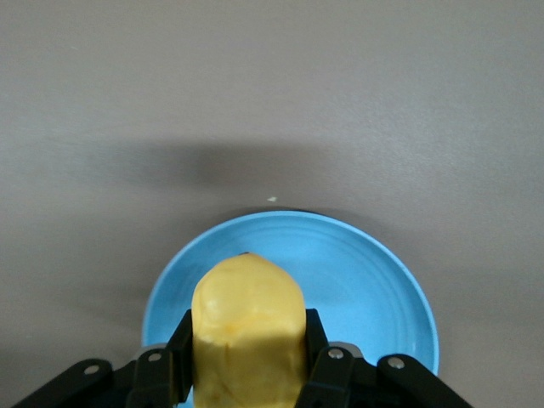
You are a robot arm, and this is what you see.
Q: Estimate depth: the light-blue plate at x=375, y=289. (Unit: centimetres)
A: 23 centimeters, roughly.
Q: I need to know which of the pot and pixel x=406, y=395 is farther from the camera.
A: I can't answer that: there isn't a pot in the photo.
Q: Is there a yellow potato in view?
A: Yes
